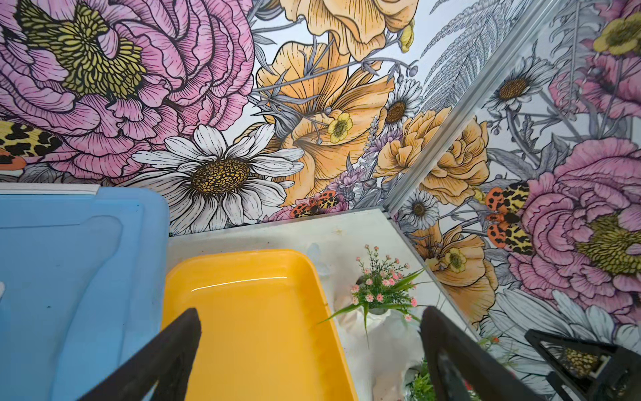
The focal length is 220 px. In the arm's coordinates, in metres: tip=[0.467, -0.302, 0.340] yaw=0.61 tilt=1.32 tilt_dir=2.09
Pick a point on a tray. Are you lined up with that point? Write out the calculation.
Tray: pixel (256, 313)
Going straight down, the gripper lands at: (253, 391)
Gap right in the picture ~ 0.008 m
Gap up in the picture ~ 0.128 m
Picture right, in the arm's axes = (cos(yaw), sin(yaw)) = (cos(0.61), sin(0.61)) = (0.820, 0.573)
Picture up, in the arm's axes = (-sin(yaw), cos(yaw)) = (-0.573, 0.820)
Move = gap right * picture right + gap up * picture up = 0.008 * (0.820, 0.573) + 0.128 * (-0.573, 0.820) = (-0.067, 0.110) m
New position = tip + move = (0.467, -0.302) + (-0.067, 0.110) = (0.400, -0.192) m
Distance to move = sqrt((-0.067)**2 + 0.110**2) = 0.129 m
Lined up (within 0.02 m)? 0.129 >= 0.02, so no
